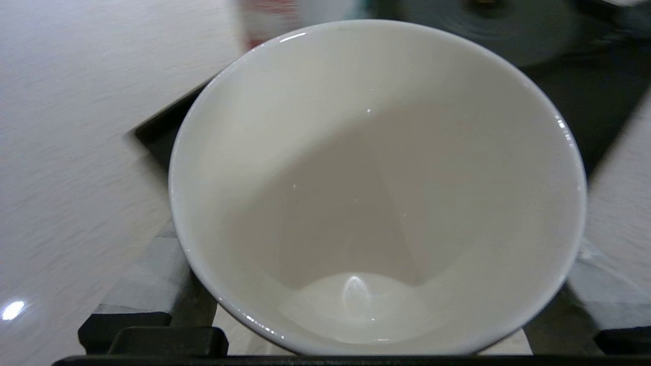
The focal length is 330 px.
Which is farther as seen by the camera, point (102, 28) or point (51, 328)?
point (102, 28)

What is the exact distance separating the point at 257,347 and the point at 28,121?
0.275 m

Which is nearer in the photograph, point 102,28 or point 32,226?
point 32,226

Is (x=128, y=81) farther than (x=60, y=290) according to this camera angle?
Yes

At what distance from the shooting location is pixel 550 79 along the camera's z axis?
0.873ft

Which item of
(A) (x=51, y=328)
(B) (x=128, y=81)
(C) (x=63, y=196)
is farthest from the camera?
(B) (x=128, y=81)

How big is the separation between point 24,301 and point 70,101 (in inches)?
6.85

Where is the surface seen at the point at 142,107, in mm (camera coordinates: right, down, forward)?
(-156, -70, 280)

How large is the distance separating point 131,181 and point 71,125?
90 mm

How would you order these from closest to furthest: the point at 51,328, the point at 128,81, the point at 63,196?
1. the point at 51,328
2. the point at 63,196
3. the point at 128,81

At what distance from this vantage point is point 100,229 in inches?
8.78

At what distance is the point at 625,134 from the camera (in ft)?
0.787

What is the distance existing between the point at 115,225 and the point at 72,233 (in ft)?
0.093

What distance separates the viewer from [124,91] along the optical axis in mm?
291

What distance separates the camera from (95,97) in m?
0.289

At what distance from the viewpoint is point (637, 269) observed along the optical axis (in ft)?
0.628

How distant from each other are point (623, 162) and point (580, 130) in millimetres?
34

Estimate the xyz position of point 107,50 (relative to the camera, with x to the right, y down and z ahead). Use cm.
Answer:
(-21.6, -13.6, 32.3)

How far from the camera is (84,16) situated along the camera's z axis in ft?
1.167

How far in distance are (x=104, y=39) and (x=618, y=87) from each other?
46.4 cm

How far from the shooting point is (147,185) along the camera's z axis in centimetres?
24.0

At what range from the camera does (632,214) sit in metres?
0.210

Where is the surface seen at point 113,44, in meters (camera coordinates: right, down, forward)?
(-0.213, -0.144, 0.327)
